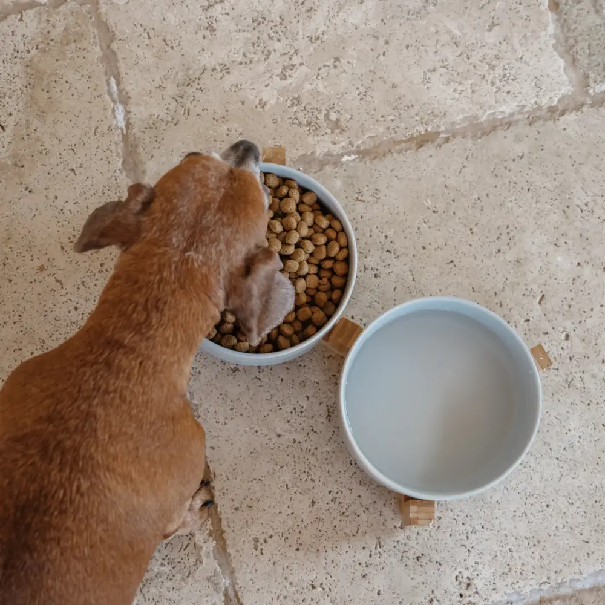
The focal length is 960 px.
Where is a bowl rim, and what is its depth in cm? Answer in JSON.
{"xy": [354, 353], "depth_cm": 75.7}
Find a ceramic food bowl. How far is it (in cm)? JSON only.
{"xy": [346, 293], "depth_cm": 75.7}
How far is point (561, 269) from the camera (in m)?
0.840
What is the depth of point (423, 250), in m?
0.835
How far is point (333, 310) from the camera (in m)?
0.773
